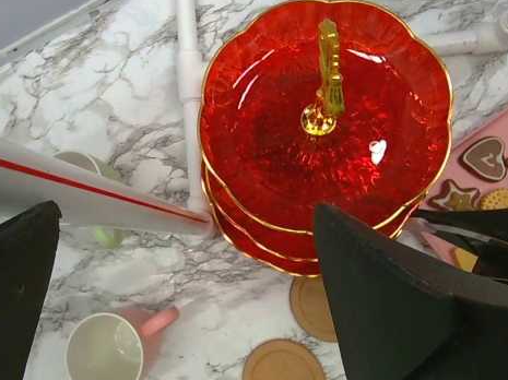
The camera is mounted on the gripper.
How much does the wrist need to advance for the fingertips to be even with the round yellow cookie at pixel (500,199) in centimetres? No need to be exact. Digits only.
18
left or right to line up w/ the round yellow cookie at pixel (500,199)?
right
